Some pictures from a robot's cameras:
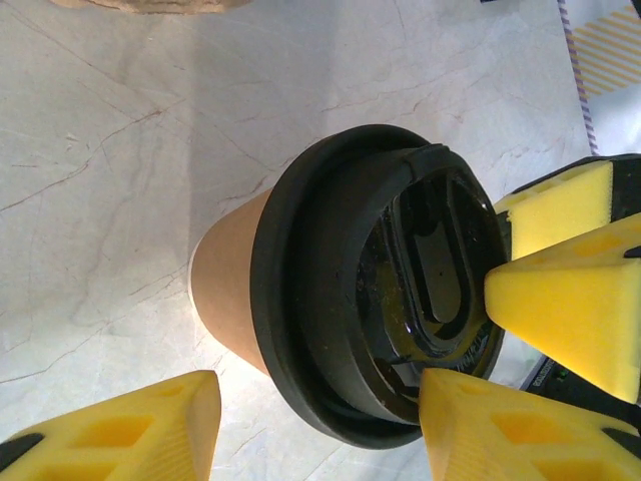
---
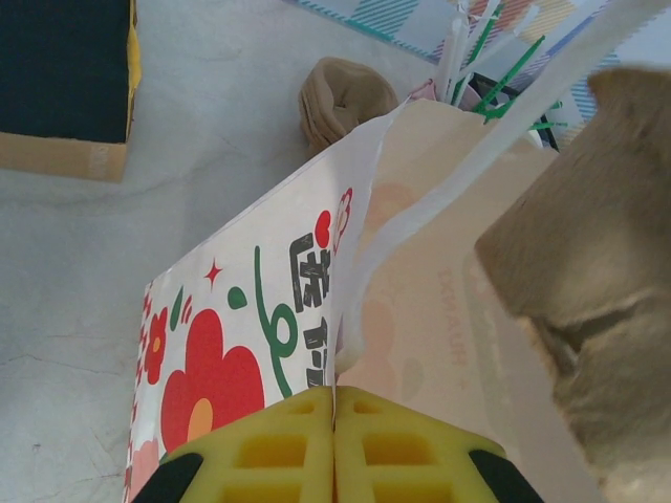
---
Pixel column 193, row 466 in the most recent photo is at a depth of 60 mm.
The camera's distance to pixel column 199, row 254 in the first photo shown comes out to 160 mm.
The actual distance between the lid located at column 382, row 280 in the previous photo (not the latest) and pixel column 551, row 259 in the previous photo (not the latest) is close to 49 mm.
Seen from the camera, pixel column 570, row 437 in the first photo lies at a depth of 62 mm.
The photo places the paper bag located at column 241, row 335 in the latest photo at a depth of 152 mm.
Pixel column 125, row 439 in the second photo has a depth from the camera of 289 mm.
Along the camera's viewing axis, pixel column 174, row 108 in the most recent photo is 411 mm out.
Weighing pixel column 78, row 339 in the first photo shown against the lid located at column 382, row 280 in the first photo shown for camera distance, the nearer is the lid located at column 382, row 280 in the first photo shown.
